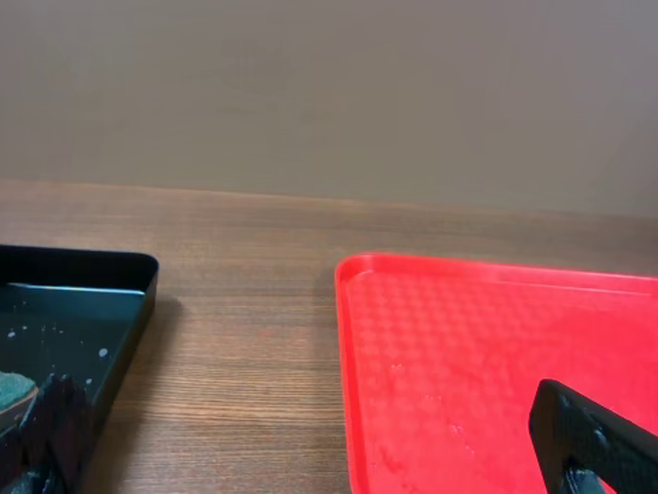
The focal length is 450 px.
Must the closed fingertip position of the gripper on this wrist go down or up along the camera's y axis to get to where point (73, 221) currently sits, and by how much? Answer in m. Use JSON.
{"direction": "up", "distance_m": 0.063}

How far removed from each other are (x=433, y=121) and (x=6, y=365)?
516 millimetres

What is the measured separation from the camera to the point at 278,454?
0.894ft

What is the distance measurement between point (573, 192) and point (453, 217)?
18.8cm

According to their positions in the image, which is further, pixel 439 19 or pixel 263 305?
pixel 439 19

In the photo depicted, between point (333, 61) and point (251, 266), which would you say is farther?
point (333, 61)

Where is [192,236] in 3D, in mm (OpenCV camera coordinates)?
(-153, -11, 492)

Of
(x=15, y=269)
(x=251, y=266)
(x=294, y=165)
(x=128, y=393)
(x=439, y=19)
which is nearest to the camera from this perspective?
(x=128, y=393)

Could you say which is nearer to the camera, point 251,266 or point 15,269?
point 15,269

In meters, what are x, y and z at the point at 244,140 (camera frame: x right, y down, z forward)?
(-0.110, -0.138, 0.573)

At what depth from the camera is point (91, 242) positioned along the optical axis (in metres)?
0.459

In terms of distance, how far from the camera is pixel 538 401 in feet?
0.308

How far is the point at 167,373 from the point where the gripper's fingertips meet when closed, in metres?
0.255

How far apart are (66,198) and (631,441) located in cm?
60.9

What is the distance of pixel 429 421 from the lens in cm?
30.6

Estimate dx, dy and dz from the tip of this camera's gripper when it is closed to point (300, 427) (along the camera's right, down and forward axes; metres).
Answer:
(-0.014, 0.085, 0.197)

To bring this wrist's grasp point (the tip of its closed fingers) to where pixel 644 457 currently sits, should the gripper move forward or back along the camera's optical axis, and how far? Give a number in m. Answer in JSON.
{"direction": "back", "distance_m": 0.029}

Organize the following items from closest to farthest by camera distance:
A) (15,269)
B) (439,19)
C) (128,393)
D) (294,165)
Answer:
(128,393) → (15,269) → (439,19) → (294,165)

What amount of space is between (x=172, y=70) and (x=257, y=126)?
119mm

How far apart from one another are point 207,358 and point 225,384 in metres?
0.030

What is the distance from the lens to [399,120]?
573mm

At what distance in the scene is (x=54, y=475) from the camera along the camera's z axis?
8.2 cm

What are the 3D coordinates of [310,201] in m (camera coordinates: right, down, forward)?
(-0.026, -0.062, 0.602)

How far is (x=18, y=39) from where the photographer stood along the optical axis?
0.494 meters

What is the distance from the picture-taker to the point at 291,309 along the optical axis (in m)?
0.399

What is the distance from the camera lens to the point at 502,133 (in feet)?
1.937

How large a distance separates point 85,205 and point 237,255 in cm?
22.0
